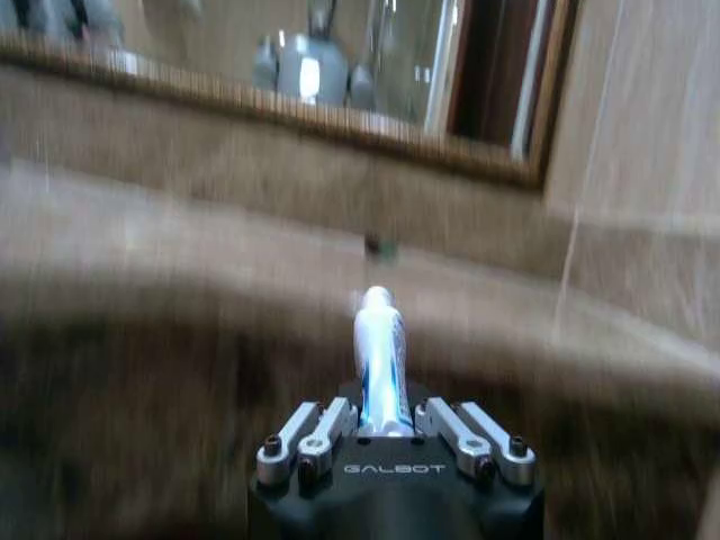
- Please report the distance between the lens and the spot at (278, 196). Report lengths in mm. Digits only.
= 615
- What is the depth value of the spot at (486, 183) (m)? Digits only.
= 0.633
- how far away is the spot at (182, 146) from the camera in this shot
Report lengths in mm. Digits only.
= 598
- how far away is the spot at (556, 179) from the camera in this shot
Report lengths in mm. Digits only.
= 670
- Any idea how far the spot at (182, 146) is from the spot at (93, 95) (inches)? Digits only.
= 5.7
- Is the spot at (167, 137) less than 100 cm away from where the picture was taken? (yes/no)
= Yes
